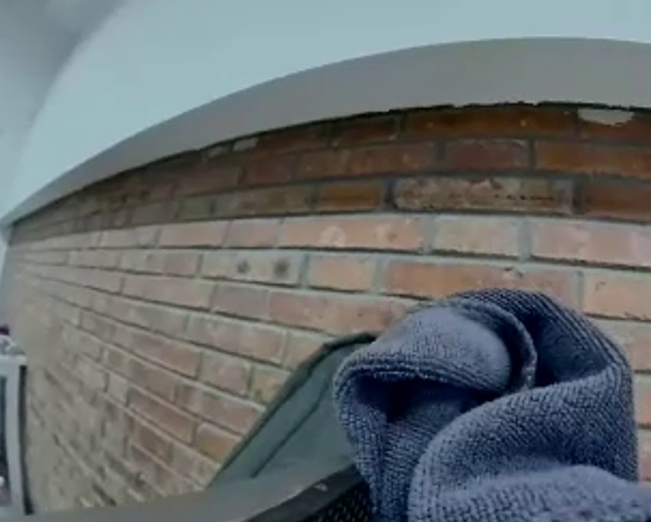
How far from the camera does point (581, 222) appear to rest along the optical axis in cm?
30.1

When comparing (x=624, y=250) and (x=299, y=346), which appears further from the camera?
(x=299, y=346)

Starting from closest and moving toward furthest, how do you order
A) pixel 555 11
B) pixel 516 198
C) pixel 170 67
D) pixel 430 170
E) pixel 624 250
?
pixel 555 11 < pixel 624 250 < pixel 516 198 < pixel 430 170 < pixel 170 67

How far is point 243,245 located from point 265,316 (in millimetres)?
138

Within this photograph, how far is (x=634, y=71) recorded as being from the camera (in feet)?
0.72

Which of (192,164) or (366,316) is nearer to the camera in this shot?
(366,316)

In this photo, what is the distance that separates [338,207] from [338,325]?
175 millimetres

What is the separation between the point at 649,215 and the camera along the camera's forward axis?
0.843 feet

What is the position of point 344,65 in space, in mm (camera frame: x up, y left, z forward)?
(239, -15, 374)

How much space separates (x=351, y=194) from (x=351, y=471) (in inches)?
16.85

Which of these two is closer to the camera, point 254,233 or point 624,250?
point 624,250

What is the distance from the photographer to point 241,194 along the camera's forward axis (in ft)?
2.02

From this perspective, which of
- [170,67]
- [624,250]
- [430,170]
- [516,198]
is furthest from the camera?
[170,67]

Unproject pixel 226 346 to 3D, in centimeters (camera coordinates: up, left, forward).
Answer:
(-13.7, 16.5, 53.0)

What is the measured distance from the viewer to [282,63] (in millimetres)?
429

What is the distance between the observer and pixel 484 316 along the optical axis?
9.3cm

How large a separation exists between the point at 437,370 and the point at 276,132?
0.61 meters

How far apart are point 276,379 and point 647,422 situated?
1.554 ft

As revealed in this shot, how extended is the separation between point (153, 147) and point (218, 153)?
144 mm

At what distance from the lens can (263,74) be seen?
0.45 metres

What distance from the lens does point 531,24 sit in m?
0.25

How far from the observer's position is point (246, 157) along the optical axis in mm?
641

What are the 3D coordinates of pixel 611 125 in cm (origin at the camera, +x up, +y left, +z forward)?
(18.9, -35.1, 30.4)
